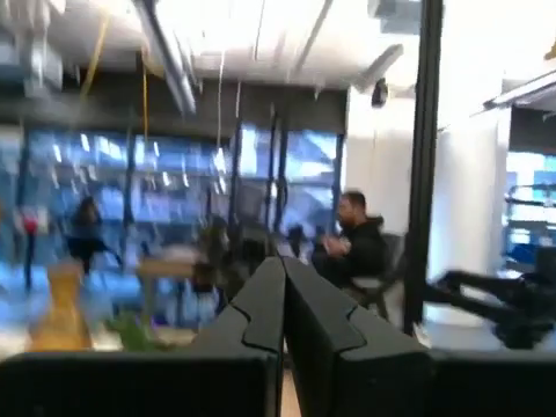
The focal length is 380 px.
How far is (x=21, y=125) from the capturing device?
13.375 ft

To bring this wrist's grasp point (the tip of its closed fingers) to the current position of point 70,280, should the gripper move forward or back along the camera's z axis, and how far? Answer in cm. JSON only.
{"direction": "forward", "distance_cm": 28.7}

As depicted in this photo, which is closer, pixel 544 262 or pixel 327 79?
pixel 544 262

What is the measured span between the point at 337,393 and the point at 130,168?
15.016 feet

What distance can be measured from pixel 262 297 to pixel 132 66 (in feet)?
15.334

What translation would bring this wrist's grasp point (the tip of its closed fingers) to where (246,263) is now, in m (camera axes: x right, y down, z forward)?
(-0.056, 0.071, 0.513)

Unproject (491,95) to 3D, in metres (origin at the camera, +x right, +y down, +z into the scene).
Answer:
(2.128, -1.129, 3.911)

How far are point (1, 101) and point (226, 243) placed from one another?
472.3 cm

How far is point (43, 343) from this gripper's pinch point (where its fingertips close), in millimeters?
381

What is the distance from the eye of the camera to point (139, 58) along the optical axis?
3.955 meters

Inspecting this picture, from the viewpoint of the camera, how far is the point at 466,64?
3555 mm

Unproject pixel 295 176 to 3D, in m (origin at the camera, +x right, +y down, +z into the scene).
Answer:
(0.200, -0.373, 4.454)

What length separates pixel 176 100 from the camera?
4359 millimetres

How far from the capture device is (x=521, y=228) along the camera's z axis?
4002mm

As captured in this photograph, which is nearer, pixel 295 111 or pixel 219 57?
pixel 219 57

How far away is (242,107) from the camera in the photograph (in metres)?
4.452

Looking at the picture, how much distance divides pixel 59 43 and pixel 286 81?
2.434m

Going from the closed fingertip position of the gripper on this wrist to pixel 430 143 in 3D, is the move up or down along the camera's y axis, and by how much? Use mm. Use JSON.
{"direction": "up", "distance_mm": 150}

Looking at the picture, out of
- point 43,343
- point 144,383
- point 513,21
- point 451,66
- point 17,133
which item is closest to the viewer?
point 144,383

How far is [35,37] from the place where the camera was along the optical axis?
3.366 metres

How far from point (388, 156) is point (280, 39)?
1793 mm

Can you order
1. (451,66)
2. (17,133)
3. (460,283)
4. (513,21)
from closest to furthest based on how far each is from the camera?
(460,283) → (513,21) → (451,66) → (17,133)

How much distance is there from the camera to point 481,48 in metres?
3.301

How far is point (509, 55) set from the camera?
11.002ft

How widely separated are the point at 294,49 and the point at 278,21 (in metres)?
0.485

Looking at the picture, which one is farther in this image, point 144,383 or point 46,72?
point 46,72

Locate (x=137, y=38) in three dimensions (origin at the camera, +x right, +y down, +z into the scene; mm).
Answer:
(-1372, -1652, 3555)
